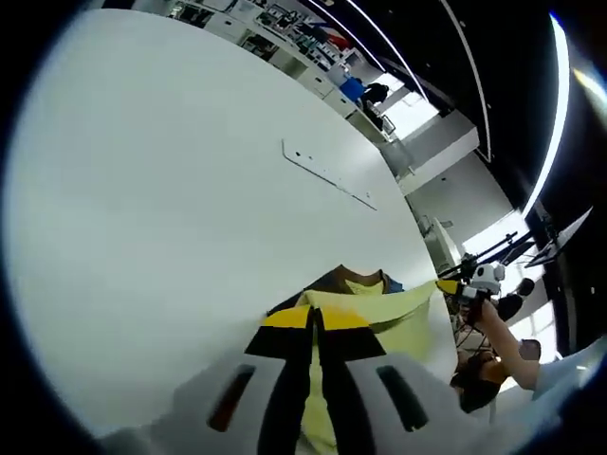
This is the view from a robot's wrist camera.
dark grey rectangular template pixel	not visible
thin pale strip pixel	column 343, row 190
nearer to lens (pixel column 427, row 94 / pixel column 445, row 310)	pixel column 445, row 310
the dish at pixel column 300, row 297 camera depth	dish not found
